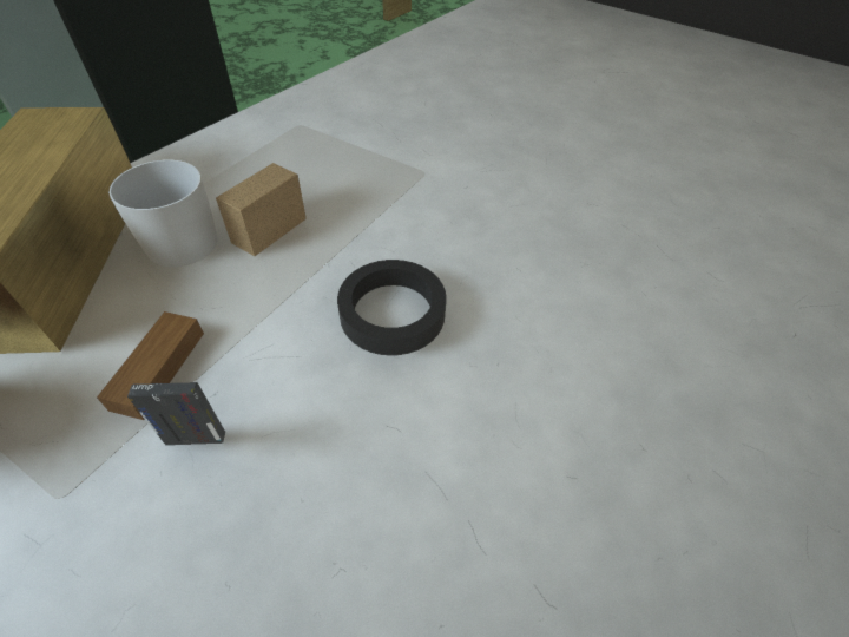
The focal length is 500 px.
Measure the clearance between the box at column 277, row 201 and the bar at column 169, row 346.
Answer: 11cm
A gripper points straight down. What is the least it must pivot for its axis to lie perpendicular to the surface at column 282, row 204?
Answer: 90 deg
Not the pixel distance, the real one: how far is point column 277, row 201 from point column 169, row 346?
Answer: 19cm
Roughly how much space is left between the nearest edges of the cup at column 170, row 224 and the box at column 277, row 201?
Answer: 1cm
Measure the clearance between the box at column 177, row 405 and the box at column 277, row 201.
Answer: 21cm
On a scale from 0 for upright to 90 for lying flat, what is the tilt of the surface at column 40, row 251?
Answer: 0 deg
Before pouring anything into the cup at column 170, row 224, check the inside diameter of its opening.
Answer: 8cm
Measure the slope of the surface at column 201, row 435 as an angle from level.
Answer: 90 deg
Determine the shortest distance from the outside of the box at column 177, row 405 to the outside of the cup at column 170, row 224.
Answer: 19cm
